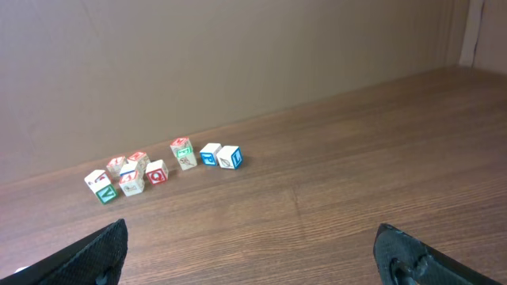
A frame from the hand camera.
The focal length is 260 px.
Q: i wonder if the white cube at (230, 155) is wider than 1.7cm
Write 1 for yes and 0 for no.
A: 1
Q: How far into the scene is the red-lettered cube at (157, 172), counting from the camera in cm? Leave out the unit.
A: 46.2
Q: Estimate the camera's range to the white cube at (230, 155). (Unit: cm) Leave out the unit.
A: 43.6
